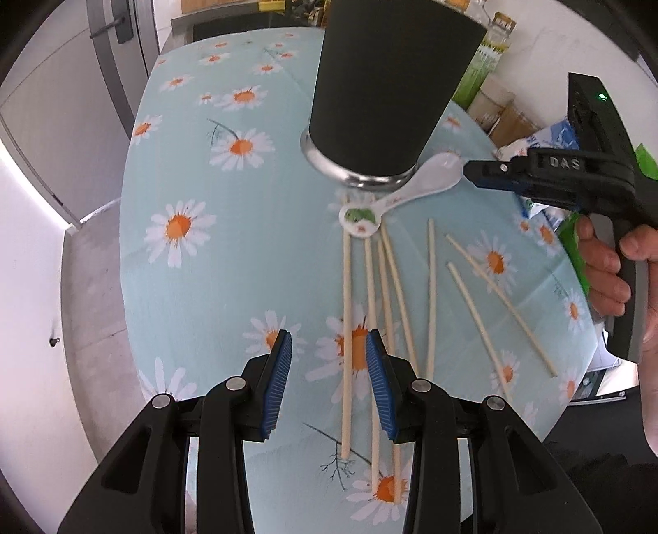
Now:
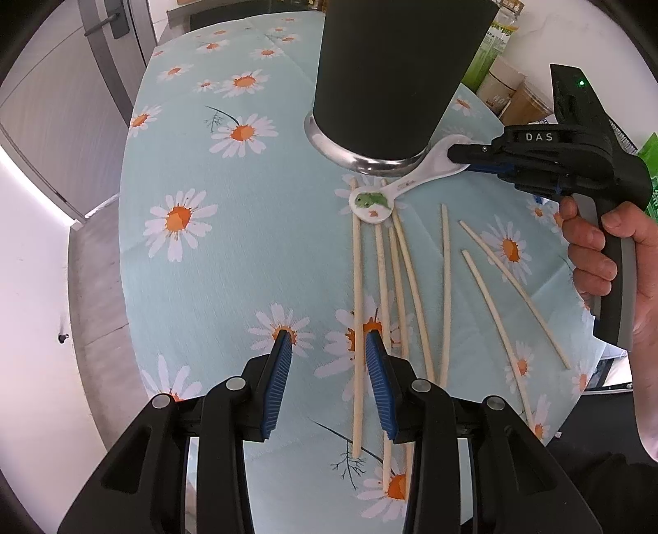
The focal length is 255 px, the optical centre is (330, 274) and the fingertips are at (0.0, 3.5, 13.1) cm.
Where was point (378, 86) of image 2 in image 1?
[371, 106]
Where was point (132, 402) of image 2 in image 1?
[123, 408]
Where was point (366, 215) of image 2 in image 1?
[354, 229]
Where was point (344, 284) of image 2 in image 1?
[334, 293]
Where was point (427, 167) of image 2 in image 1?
[416, 184]
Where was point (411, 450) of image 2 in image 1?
[401, 452]
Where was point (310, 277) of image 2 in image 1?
[302, 286]
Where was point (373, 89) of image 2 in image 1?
[366, 109]
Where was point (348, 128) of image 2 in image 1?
[342, 145]
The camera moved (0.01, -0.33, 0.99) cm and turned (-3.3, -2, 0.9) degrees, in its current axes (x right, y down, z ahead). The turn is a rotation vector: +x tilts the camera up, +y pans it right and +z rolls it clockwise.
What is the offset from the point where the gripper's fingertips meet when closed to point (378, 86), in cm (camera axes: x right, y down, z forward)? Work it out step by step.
In image 1: (371, 106)
Lens distortion: too large to triangulate
Depth by eye ≈ 12.3 cm
Right of the camera ≈ 3.0 cm
Down from the camera ≈ -11.6 cm
Offset = (right, down, depth) − fingertips = (3.0, -11.6, 12.3) − (0.0, 3.5, 13.1) = (3.0, -15.1, -0.8) cm
Is that point where the fingertips would close? no
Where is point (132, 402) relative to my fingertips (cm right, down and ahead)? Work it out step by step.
In image 1: (123, 408)
Lens distortion: too large to triangulate
Depth by eye ≈ 11.7 cm
Right of the camera ≈ -13.6 cm
Down from the camera ≈ 8.8 cm
Offset = (right, down, depth) − fingertips = (-13.6, 8.8, 11.7) − (0.0, 3.5, 13.1) = (-13.6, 5.3, -1.4) cm
Is that point where the fingertips would close? no
